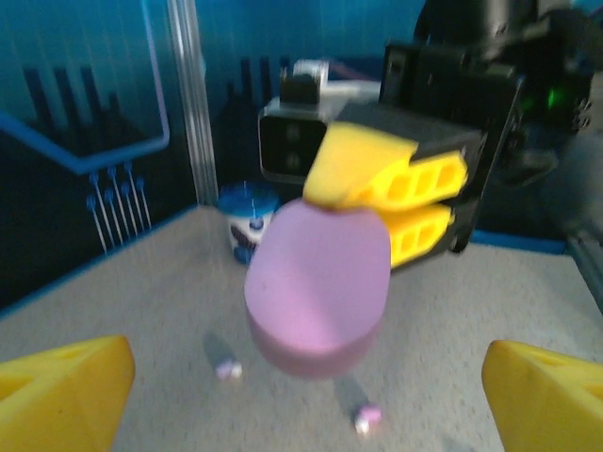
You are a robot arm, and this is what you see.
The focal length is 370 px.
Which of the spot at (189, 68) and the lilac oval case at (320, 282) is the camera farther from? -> spot at (189, 68)
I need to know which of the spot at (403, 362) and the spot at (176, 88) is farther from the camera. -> spot at (176, 88)
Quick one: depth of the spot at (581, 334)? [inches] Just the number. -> 16.0
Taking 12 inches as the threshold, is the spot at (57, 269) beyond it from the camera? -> yep
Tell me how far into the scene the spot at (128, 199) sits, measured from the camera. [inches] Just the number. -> 26.8
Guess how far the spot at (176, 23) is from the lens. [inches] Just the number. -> 27.7
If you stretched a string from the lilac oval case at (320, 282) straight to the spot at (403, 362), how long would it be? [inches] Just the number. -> 12.7
